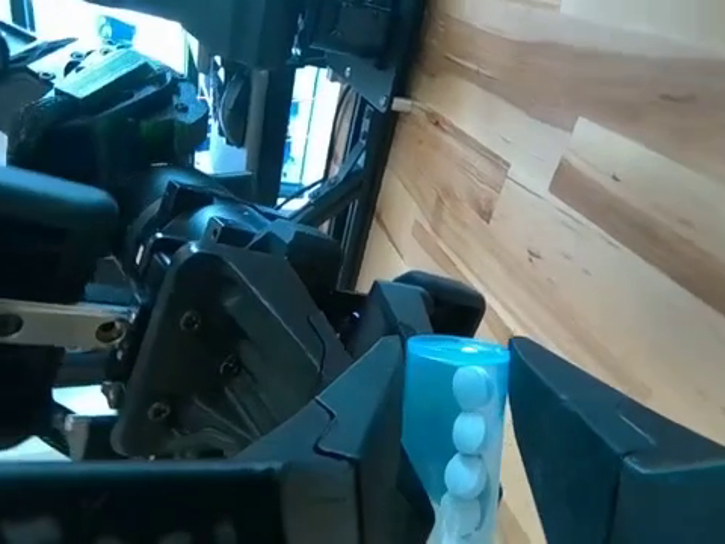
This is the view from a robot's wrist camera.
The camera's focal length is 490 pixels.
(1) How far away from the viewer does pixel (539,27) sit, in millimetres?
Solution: 276
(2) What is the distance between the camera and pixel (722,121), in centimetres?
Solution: 17.8
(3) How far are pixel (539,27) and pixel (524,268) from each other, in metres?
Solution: 0.141
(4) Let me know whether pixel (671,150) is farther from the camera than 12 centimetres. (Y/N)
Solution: Y
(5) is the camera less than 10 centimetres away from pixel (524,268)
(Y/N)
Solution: N
